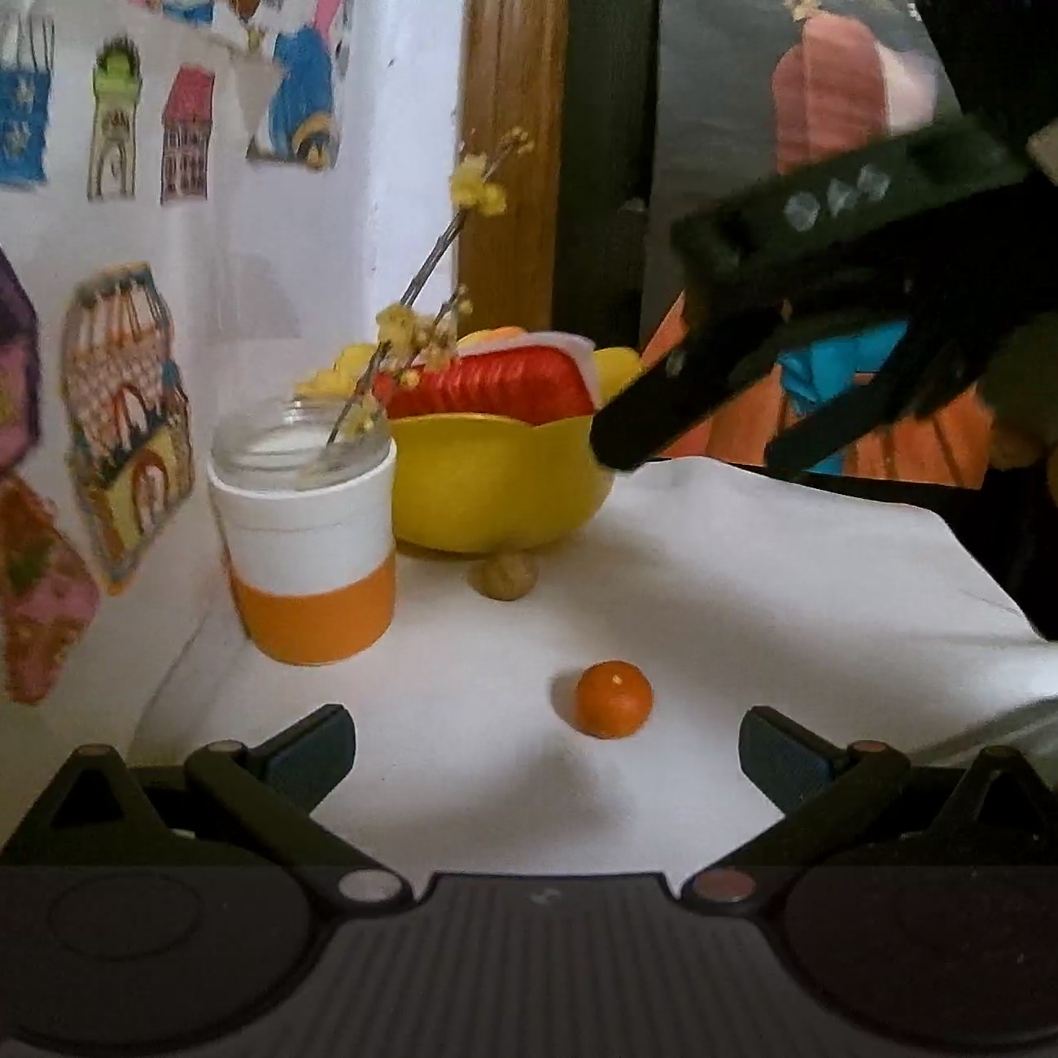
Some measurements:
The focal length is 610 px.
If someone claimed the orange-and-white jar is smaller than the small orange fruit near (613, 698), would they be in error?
Yes
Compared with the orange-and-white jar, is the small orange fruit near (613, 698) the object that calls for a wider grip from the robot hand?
No
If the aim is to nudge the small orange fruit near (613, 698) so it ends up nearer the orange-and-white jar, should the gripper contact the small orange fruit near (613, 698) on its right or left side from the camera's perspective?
Right
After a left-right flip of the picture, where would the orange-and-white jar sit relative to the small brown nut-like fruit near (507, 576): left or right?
Right
